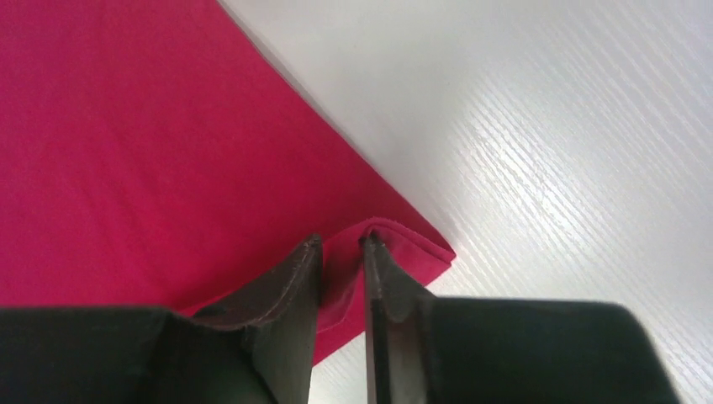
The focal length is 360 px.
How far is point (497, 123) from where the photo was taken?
17.9cm

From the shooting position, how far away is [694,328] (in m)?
0.179

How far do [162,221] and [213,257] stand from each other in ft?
0.145

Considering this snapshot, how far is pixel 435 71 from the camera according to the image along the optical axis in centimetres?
18.0

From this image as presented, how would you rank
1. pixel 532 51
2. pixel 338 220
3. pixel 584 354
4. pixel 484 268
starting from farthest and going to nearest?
pixel 338 220
pixel 484 268
pixel 532 51
pixel 584 354

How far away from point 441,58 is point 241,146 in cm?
12.6

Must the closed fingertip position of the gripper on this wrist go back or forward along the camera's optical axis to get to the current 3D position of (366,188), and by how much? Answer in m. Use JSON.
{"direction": "forward", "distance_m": 0.057}

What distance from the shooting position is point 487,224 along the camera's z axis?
0.624 feet

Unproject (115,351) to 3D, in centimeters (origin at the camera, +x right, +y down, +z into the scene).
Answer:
(-2.1, 1.4, 3.2)

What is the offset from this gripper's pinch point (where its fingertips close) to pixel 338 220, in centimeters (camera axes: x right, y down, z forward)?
(-0.3, -0.5, 6.9)

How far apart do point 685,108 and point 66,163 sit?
369mm

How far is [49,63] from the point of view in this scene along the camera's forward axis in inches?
8.96

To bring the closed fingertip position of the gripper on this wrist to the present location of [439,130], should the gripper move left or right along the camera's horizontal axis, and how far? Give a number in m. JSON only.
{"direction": "right", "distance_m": 0.050}

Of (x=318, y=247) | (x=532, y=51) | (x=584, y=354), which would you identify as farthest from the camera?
(x=532, y=51)

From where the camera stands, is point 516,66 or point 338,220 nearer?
point 516,66

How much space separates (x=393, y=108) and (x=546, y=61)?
7.5 centimetres

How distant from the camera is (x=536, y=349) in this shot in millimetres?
31

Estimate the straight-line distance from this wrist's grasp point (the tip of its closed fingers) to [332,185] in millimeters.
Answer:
69

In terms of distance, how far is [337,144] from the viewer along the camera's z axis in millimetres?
202

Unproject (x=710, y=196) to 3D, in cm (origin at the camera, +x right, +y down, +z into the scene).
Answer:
(16.5, -0.2, 16.5)

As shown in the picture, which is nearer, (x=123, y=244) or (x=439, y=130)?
(x=439, y=130)

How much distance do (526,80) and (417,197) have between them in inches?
3.06

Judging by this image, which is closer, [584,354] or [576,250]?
[584,354]

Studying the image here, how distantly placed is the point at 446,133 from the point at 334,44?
0.246 feet

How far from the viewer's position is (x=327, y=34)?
0.188 meters

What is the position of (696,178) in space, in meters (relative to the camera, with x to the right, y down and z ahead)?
(0.159, -0.010, 0.165)

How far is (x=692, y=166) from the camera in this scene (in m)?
0.164
